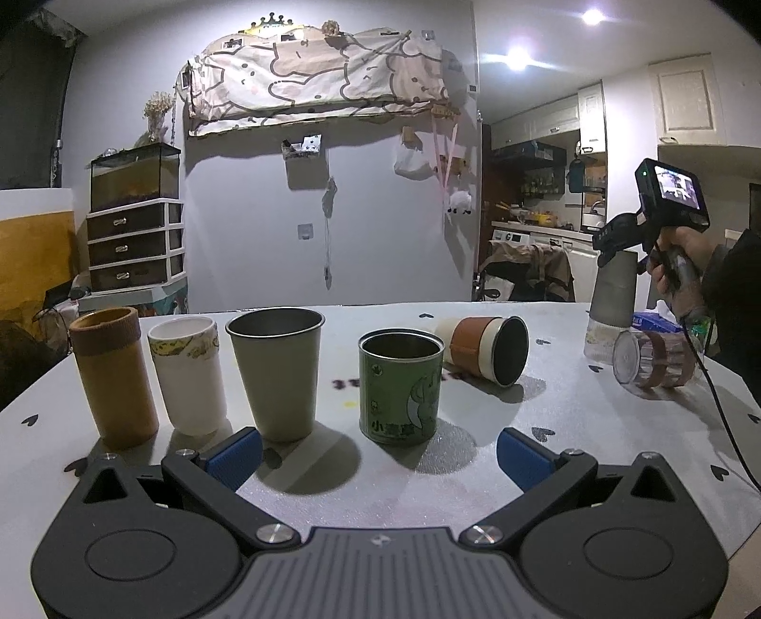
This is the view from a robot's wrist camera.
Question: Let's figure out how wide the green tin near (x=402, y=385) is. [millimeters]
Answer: Just about 67 millimeters.

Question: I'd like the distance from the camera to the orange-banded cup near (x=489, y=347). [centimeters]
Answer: Approximately 36.4 centimeters.

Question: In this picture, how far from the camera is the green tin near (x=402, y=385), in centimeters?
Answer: Roughly 27.4 centimeters from the viewpoint.

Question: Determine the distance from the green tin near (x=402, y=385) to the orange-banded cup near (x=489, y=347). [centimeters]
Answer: About 13.7 centimeters.

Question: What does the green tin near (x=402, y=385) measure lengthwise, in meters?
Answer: 0.108 meters or so.

